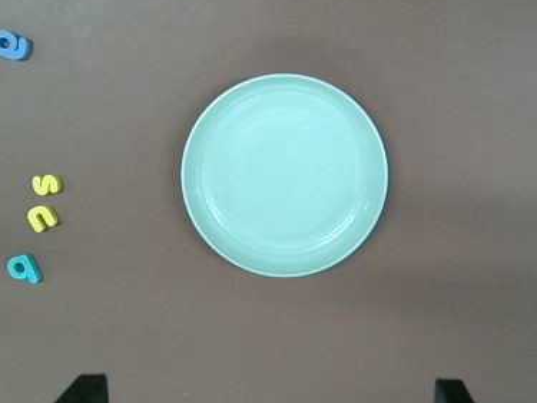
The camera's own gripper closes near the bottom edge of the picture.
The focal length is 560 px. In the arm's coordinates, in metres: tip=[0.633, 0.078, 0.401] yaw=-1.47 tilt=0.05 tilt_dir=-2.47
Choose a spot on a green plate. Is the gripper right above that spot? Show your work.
Green plate: at (285, 168)
Spot straight below the gripper: (288, 187)
Error right in the image ≈ -0.002 m
Error up in the image ≈ 0.019 m
Image right, in the arm's axes = (cos(yaw), sin(yaw)) = (cos(-1.47), sin(-1.47)) = (0.101, -0.995)
Image up, in the arm's axes = (-sin(yaw), cos(yaw)) = (0.995, 0.101)
Move = error right × image right + error up × image up = -0.002 × (0.101, -0.995) + 0.019 × (0.995, 0.101) = (0.019, 0.004) m
Target = tip + move = (0.633, 0.078) + (0.019, 0.004) = (0.652, 0.082) m
Length of the move = √(0.019² + 0.004²) = 0.019 m
Lined up (within 0.02 m)? 0.019 < 0.02, so yes
